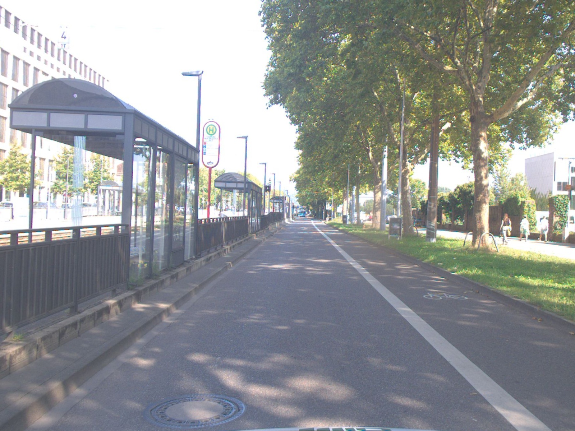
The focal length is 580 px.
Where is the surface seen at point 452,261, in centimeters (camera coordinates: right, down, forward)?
(469, 123, 1624)

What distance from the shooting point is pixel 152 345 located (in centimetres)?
673

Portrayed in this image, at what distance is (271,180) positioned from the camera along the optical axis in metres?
51.1

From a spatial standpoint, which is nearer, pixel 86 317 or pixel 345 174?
pixel 86 317

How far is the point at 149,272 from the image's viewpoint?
945 centimetres

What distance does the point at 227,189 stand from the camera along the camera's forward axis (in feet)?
101

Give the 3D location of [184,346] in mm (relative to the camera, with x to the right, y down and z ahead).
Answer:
(-1177, 1438, 6729)

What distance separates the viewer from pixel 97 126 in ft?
28.7

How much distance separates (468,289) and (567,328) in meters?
3.97

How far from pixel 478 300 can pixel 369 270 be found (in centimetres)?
519

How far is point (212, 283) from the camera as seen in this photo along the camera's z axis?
12.4 m

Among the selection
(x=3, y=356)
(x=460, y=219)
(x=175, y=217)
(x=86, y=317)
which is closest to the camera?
(x=3, y=356)

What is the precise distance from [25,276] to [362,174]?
2633 inches

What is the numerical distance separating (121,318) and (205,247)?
7823 millimetres

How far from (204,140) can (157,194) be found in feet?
26.9

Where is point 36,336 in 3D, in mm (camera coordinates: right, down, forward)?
(-2335, 1073, 5517)

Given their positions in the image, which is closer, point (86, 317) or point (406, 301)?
point (86, 317)

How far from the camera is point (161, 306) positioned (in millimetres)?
8517

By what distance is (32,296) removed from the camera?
18.3 feet

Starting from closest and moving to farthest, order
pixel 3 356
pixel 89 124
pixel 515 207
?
pixel 3 356 → pixel 89 124 → pixel 515 207

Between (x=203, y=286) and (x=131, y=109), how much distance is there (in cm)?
377

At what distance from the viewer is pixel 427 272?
15.0 meters

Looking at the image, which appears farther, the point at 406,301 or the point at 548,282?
the point at 548,282
